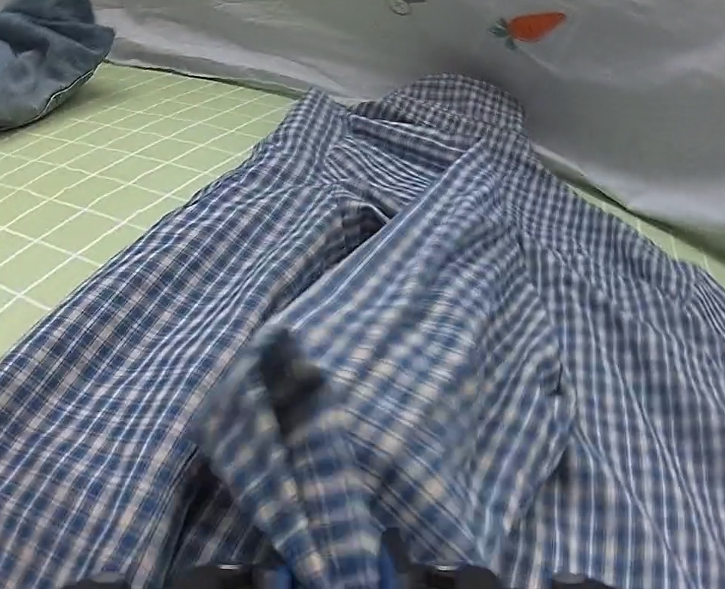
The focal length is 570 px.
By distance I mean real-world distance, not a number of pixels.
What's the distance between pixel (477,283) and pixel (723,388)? 16.9 cm or so.
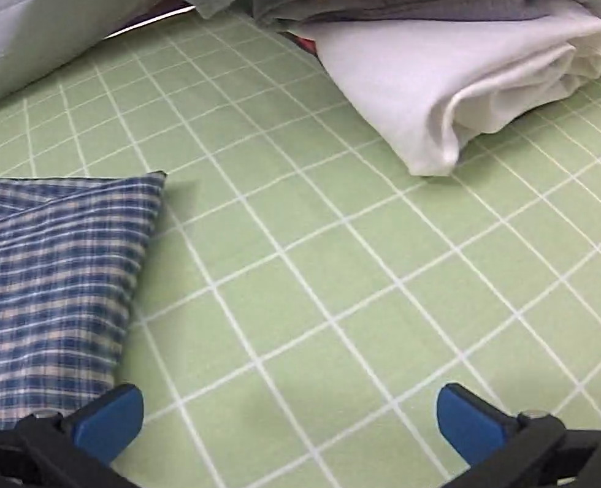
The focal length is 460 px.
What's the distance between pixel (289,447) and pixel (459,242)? 13.6 cm or so.
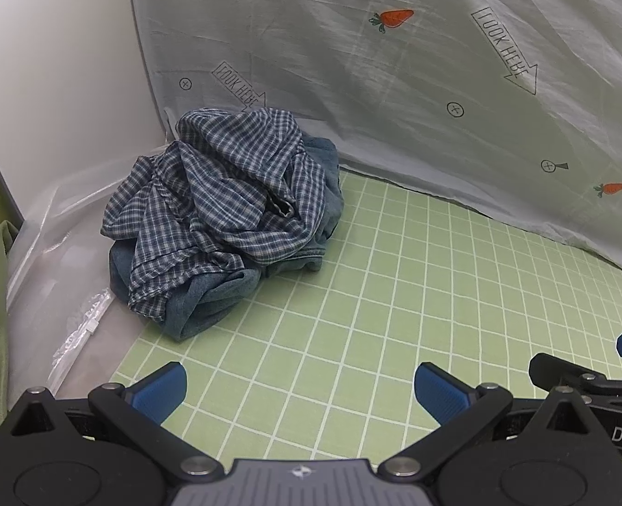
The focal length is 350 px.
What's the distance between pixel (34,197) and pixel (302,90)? 48.6 cm or so.
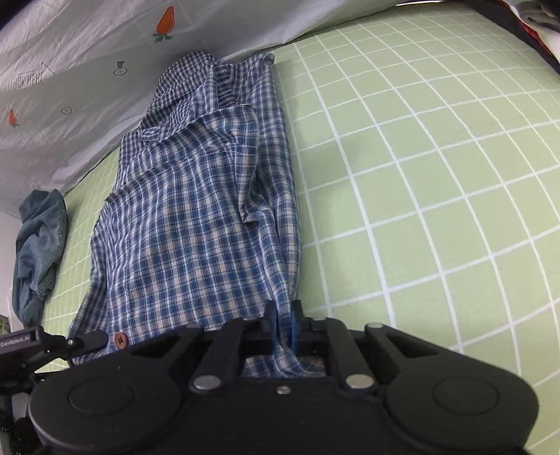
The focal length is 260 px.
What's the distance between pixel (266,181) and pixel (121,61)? 41.3 cm or so.
